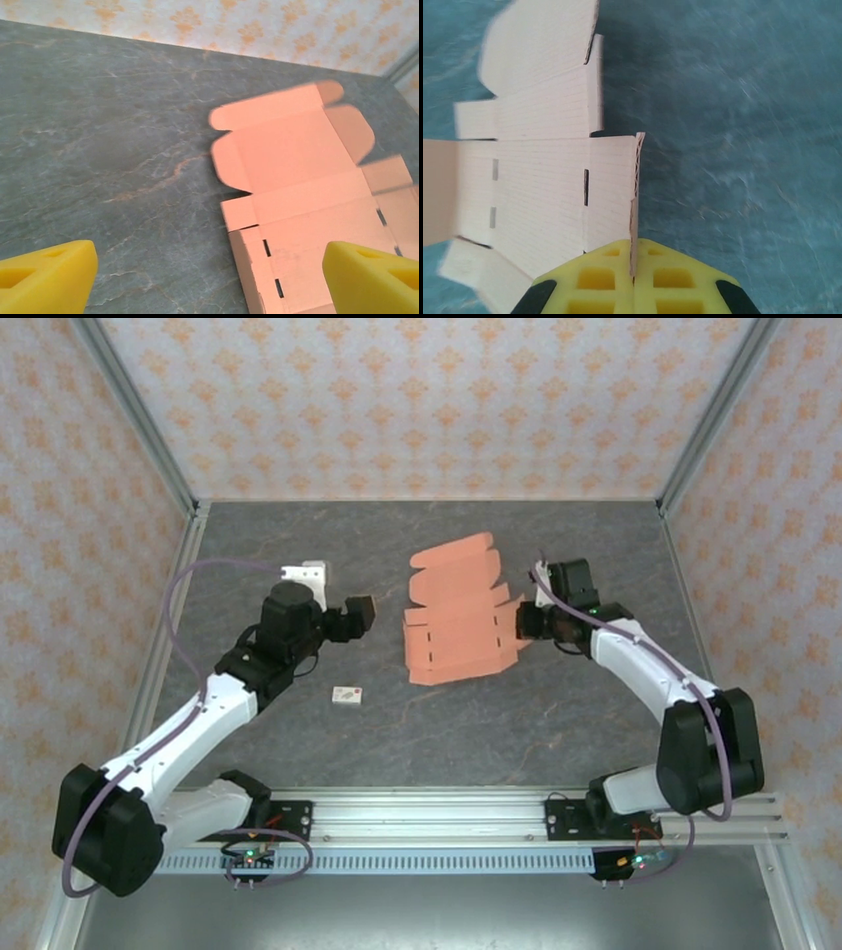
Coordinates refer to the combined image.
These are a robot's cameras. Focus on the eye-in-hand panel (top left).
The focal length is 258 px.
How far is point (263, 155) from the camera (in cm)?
35.2
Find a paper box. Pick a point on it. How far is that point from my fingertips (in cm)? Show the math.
Where the fingertips would meet: at (209, 252), depth: about 9.4 cm
Paper box: at (308, 189), depth: about 32.8 cm
Forward = object depth - fingertip depth = 32.8 - 9.4 = 23.4 cm
Right of the fingertips: about 13.0 cm
Down from the fingertips: about 0.7 cm
Total distance = sqrt(forward^2 + right^2 + down^2) = sqrt(23.4^2 + 13.0^2 + 0.7^2) = 26.8 cm
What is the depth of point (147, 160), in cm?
33.7
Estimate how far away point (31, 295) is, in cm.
6.2
